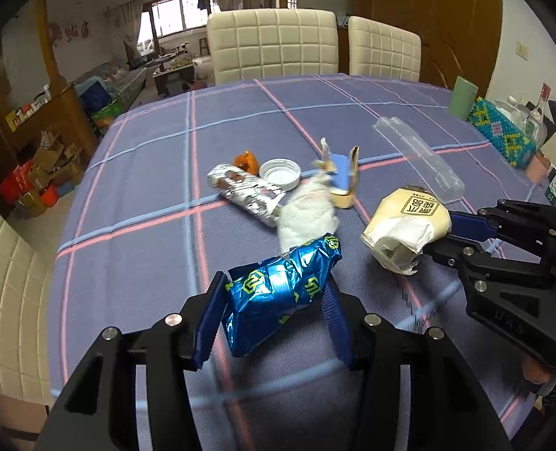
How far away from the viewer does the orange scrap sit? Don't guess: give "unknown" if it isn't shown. 0.212 m
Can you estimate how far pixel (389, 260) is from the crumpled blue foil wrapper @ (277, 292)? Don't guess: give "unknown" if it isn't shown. 0.071 m
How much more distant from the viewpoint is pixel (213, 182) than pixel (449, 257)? 0.093 m
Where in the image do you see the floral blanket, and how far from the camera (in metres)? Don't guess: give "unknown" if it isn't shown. unknown
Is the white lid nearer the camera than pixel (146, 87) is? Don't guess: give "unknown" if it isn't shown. yes
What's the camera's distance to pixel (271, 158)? 0.249 m
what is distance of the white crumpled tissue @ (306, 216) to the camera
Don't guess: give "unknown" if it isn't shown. 0.158 m
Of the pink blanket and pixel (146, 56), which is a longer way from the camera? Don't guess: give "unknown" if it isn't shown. unknown
